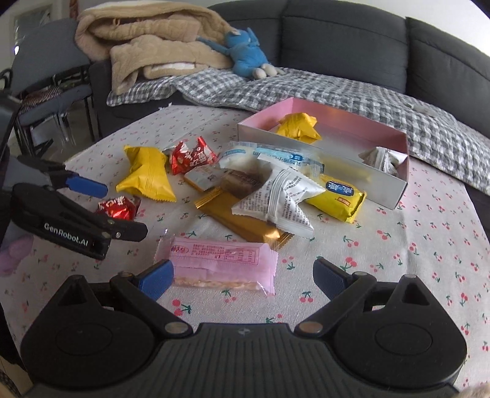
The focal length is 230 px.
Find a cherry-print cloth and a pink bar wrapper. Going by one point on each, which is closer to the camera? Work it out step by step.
Cherry-print cloth: pixel (432, 237), depth ≈ 21.1 cm
Pink bar wrapper: pixel (245, 265), depth ≈ 16.3 cm
Compare the depths: 16.3 < 21.1
Closer to the camera: pink bar wrapper
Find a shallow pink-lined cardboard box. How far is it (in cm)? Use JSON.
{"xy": [348, 134], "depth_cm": 40.4}
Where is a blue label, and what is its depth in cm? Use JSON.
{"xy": [339, 188], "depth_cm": 24.1}
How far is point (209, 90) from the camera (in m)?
0.593
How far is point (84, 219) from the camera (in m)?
0.139
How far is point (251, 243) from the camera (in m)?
0.181
